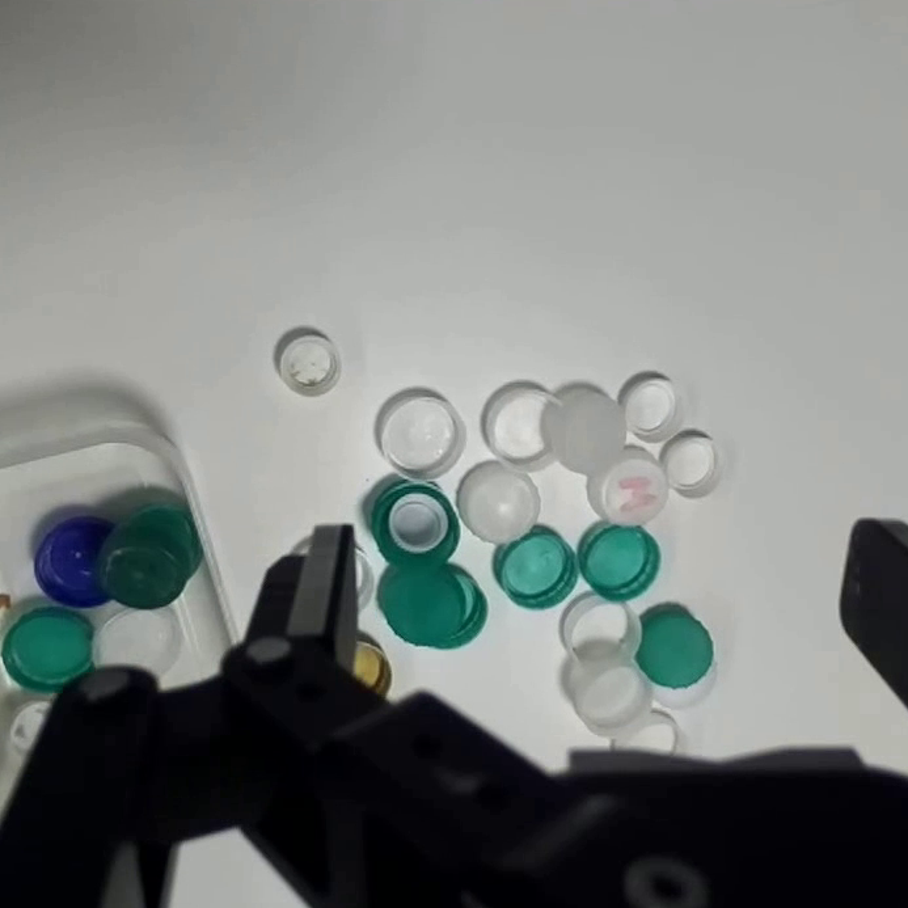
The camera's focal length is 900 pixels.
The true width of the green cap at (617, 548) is 4.2 cm.
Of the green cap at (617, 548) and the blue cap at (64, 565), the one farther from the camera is the green cap.
